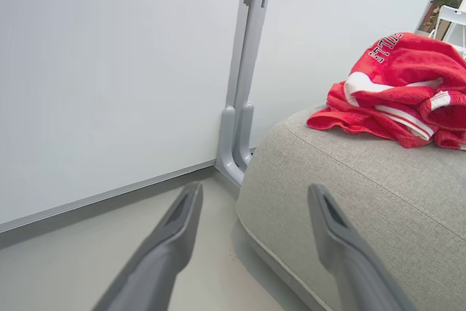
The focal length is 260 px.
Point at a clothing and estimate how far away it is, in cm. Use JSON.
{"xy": [402, 93], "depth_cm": 35.7}
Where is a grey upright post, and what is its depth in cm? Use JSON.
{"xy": [241, 99], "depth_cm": 70.2}
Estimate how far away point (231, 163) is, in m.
0.753
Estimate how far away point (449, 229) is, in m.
0.297
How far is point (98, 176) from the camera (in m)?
0.550
